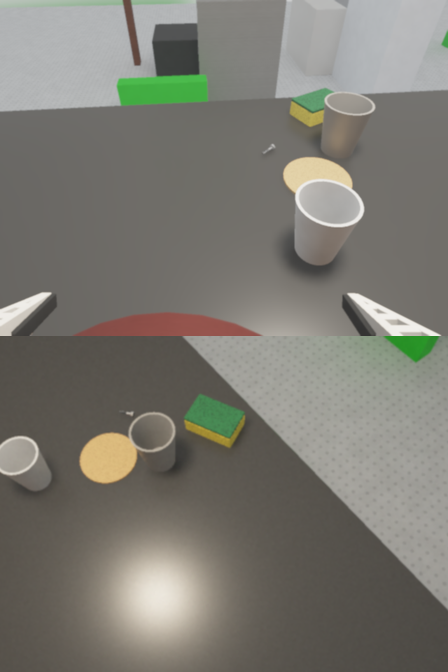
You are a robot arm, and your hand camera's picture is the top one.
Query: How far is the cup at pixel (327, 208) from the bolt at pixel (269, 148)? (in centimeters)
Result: 17.7 cm
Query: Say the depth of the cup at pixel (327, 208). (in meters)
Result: 0.367 m
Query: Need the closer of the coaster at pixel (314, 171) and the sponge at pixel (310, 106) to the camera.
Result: the coaster
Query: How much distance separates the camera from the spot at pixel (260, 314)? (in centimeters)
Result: 31.5 cm
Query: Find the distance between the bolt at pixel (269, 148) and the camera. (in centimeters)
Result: 51.9 cm
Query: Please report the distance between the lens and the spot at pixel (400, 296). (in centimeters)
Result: 33.0 cm
